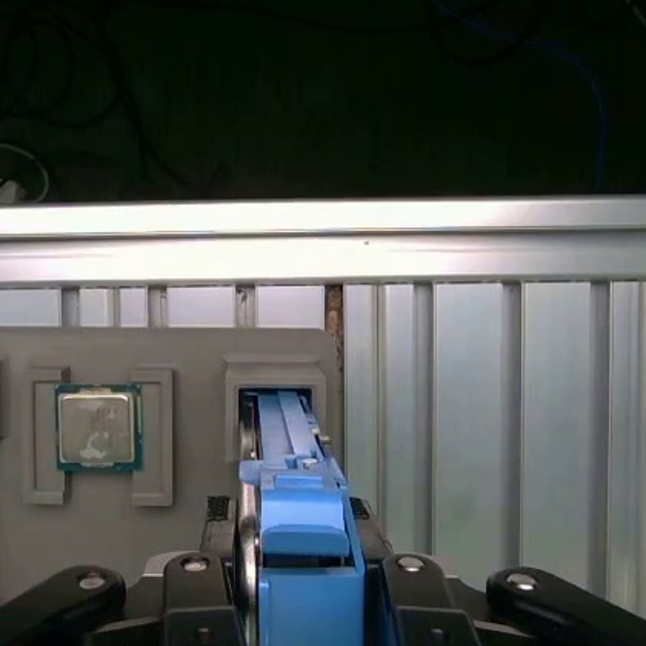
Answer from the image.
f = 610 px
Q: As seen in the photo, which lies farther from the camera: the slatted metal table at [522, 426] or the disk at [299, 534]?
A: My answer is the slatted metal table.
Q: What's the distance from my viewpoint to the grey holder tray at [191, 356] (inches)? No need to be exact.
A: That's 11 in.
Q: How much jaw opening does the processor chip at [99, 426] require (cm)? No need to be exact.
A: It's about 4 cm across.
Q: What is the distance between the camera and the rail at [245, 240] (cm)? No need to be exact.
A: Looks like 28 cm.
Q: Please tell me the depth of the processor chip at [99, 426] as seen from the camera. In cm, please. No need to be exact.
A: Around 26 cm.
